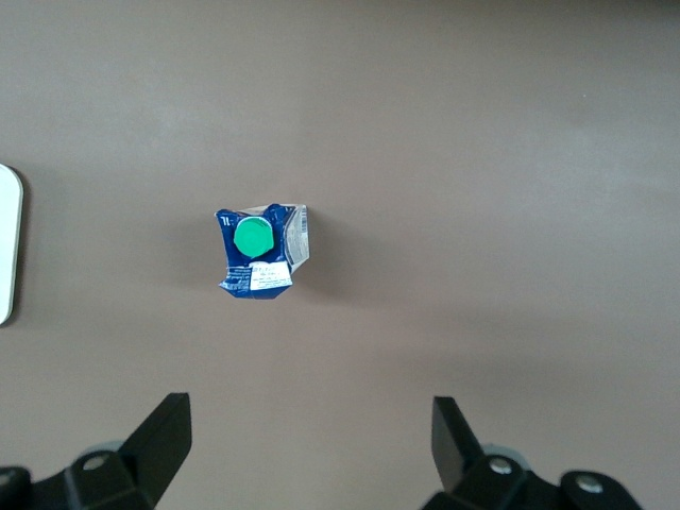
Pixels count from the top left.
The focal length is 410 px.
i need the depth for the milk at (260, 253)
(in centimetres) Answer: 34.3 centimetres
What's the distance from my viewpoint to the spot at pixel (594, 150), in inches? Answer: 20.9 inches
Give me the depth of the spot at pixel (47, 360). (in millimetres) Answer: 562 millimetres
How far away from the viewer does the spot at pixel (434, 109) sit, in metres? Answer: 0.522 metres
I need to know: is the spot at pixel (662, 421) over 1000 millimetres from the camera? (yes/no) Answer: no
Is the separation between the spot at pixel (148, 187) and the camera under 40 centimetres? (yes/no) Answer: no
